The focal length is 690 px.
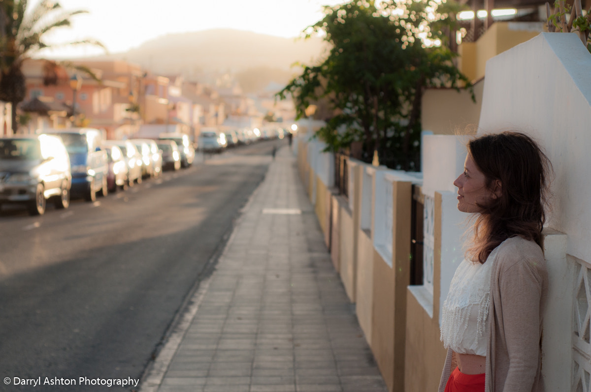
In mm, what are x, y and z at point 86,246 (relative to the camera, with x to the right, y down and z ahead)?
(-3707, 893, 12195)

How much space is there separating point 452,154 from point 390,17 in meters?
8.00

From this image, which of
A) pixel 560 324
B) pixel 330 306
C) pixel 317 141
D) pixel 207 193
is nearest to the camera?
pixel 560 324

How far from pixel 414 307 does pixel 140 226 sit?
37.5 feet

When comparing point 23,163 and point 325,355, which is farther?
point 23,163

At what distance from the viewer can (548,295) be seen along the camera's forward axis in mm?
2223

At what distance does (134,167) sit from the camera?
27.8 metres

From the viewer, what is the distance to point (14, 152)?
17156 millimetres

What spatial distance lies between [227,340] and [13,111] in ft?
86.0

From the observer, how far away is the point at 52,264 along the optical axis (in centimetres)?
1038

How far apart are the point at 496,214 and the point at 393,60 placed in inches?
346

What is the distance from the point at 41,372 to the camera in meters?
5.63

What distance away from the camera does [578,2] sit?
272cm

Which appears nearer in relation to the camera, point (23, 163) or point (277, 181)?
point (23, 163)

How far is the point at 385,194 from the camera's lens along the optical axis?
6488 millimetres

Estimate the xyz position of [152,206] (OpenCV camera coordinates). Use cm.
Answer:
(-411, 30, 1978)

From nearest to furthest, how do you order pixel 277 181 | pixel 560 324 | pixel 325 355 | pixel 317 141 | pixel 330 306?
pixel 560 324, pixel 325 355, pixel 330 306, pixel 317 141, pixel 277 181

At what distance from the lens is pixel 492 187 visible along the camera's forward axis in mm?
2209

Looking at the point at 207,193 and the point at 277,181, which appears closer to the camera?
the point at 207,193

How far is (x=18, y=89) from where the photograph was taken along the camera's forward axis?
94.0 feet

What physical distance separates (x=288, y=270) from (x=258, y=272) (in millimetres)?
481

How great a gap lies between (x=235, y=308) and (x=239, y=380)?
2.48m

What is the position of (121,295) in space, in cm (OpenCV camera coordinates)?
(-215, 124, 850)
